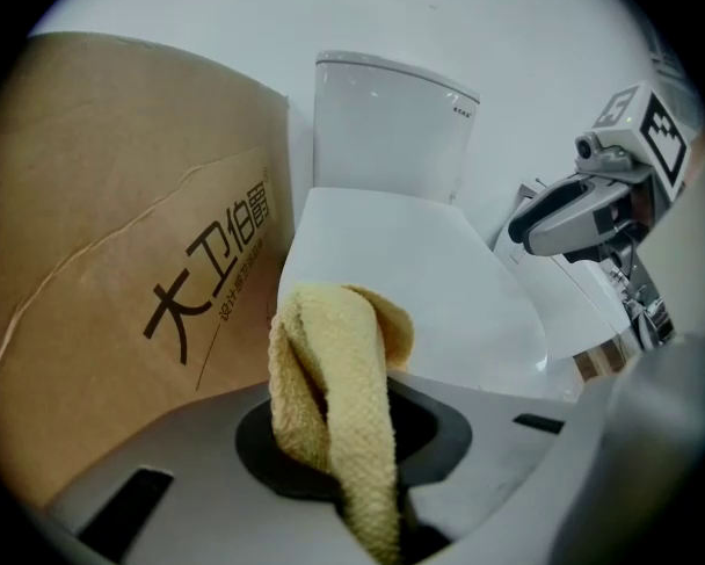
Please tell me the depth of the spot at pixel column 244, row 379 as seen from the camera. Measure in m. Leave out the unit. 0.236
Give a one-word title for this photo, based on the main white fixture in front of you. Toilet
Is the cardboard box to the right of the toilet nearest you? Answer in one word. No
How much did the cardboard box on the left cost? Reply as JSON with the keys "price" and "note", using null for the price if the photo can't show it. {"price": null, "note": "The photo doesn't show what the box cost."}
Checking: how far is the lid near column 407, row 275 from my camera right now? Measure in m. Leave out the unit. 0.218
